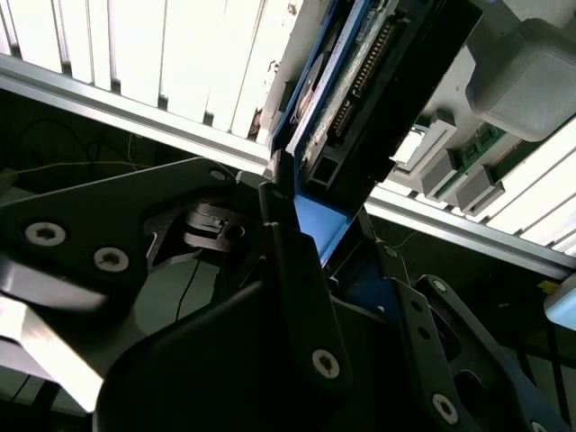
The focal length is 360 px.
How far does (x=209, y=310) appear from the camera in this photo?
7.4 centimetres

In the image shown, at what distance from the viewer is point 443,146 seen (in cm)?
28.0

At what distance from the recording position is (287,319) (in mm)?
71

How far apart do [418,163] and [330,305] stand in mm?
237

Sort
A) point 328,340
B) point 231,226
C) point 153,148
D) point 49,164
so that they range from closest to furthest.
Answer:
point 328,340, point 231,226, point 153,148, point 49,164

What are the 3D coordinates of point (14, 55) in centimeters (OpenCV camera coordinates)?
(-22.0, -12.8, 28.5)

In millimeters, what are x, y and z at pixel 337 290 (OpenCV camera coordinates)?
(18, 28, 129)

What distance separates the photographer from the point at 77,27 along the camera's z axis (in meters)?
0.262

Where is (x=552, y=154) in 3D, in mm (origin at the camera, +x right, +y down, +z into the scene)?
(213, -48, 283)

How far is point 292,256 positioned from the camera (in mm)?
88

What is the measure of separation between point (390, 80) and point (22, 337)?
0.107 metres

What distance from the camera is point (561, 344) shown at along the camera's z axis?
1.683m

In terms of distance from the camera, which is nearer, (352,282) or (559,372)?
(352,282)

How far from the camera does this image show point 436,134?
0.267m

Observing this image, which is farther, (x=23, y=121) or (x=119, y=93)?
(x=23, y=121)

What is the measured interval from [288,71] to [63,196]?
220 millimetres

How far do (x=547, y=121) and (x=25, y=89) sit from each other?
1.211 feet

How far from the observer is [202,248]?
0.378 feet

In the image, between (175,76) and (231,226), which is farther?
(175,76)

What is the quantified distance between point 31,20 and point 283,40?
189mm

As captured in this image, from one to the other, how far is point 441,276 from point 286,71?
1.758 meters

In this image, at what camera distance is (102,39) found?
0.266 m

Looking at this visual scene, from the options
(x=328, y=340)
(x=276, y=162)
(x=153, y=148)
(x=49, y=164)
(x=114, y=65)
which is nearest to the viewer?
(x=328, y=340)
